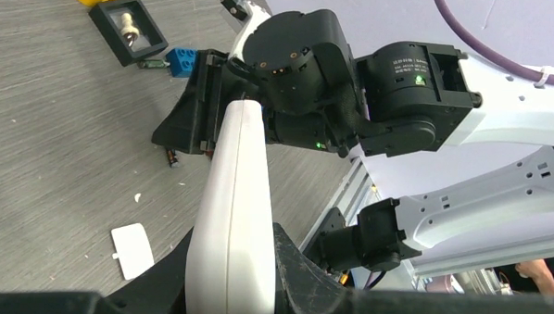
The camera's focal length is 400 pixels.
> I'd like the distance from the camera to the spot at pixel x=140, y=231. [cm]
38.1
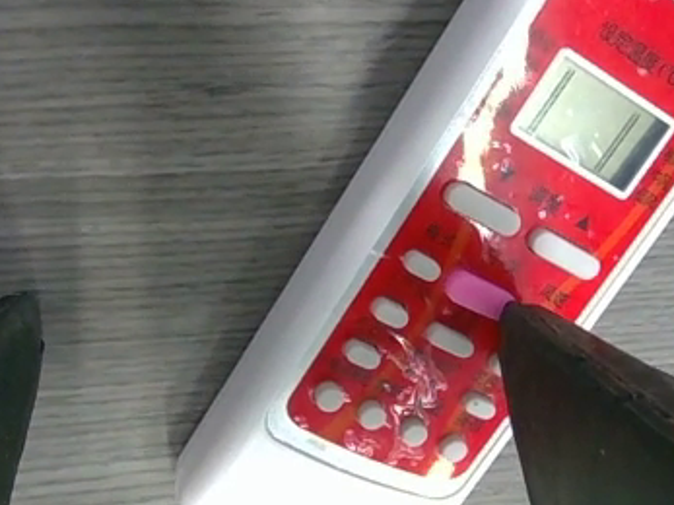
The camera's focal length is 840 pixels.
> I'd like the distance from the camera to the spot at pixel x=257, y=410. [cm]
14.6
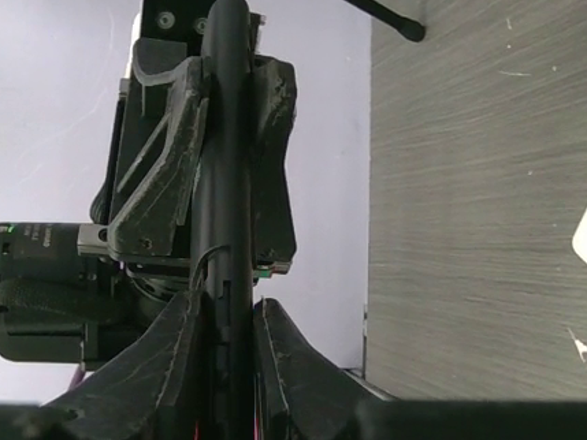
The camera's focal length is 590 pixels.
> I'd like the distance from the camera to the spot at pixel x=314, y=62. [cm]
74.5
